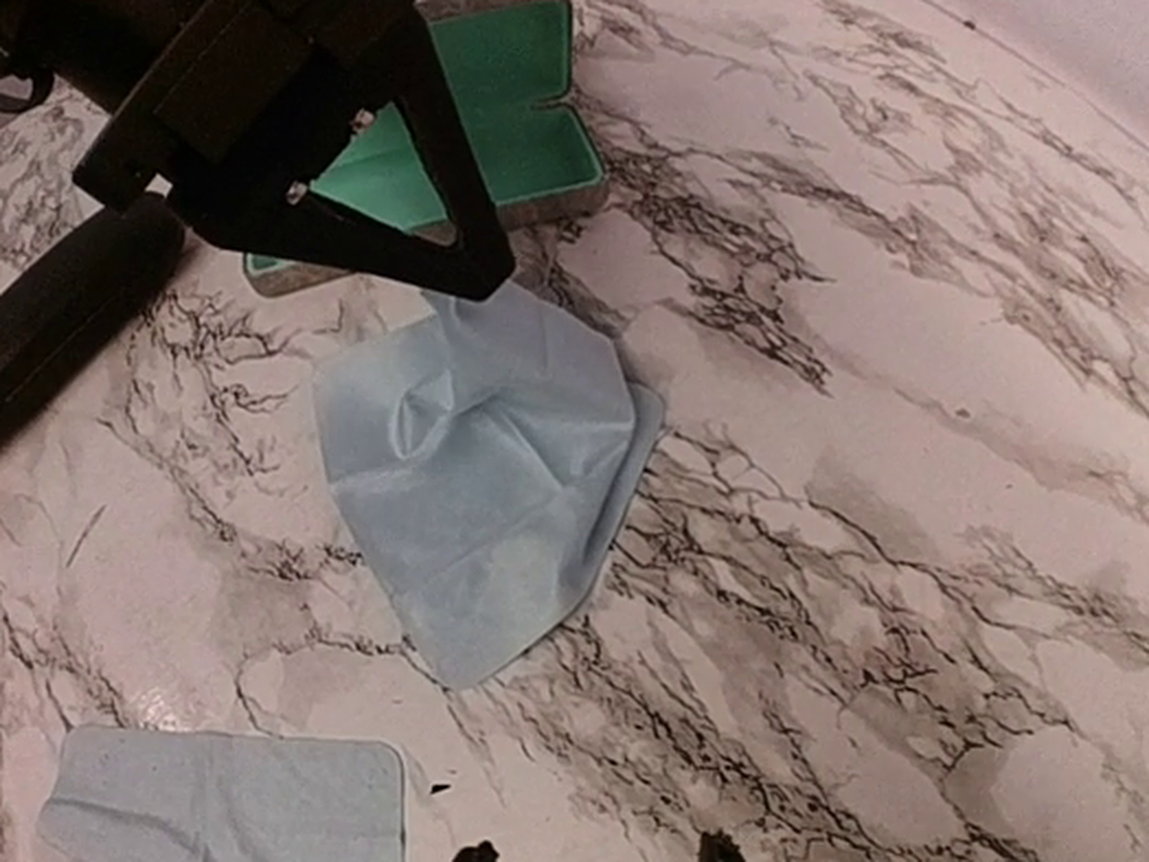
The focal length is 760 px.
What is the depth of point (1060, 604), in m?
0.231
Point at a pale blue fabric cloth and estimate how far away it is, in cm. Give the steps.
Pixel: (490, 435)
Opposite edges: (362, 550), (622, 374)
Size in pixels = √((622 - 362)² + (550 - 374)²) = 314 px
Real size ≈ 10.8 cm
Depth = focal length × real size / size in pixels = 760 × 10.8 / 314 = 26.1 cm
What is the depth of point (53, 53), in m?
0.110
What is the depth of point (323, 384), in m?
0.281
